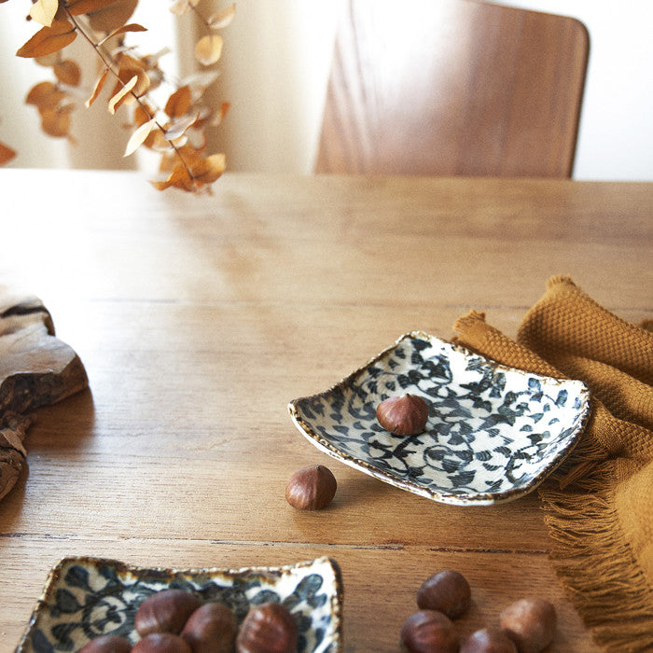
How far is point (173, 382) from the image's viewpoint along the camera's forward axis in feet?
2.63

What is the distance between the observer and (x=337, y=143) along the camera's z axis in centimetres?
159

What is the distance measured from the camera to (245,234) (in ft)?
3.77

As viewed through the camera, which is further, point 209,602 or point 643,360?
point 643,360

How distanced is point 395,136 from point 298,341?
82 cm

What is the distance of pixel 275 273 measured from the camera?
1032 mm

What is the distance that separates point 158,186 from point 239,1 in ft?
4.91

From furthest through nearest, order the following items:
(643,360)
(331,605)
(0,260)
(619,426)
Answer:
(0,260) > (643,360) > (619,426) > (331,605)

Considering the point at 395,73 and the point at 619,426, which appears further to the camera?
the point at 395,73

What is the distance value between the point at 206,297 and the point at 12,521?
0.43m

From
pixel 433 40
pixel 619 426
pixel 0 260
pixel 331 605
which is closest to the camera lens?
pixel 331 605

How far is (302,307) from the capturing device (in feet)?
3.11

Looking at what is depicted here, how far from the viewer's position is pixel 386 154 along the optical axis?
5.16 ft

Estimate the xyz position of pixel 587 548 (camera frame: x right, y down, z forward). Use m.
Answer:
(0.20, 0.17, 0.57)

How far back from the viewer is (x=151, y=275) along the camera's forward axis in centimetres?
103

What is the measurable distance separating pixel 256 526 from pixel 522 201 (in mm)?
823

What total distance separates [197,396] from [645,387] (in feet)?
1.43

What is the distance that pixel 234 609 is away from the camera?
48cm

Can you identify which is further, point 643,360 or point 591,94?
point 591,94

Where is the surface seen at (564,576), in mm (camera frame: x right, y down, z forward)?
(174, 182, 550)

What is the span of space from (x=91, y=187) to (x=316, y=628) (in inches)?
39.6

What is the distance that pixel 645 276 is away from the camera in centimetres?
101

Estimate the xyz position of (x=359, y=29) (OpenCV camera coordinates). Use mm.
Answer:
(67, -598, 1517)
